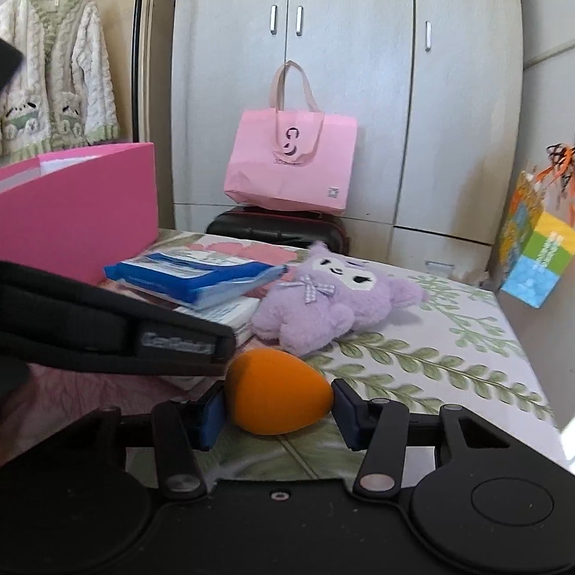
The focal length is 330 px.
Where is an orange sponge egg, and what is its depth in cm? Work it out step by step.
Pixel: (277, 392)
Opposite edges: (228, 398), (326, 381)
Size in the image = √((326 - 228)² + (398 - 381)²) = 99 px
Physical size ≈ 4.0 cm
Distance from the camera = focal length · physical size / size in the image = 330 · 4.0 / 99 = 13.3 cm
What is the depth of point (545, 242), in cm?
45.5
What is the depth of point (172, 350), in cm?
8.8
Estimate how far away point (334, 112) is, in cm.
77.9
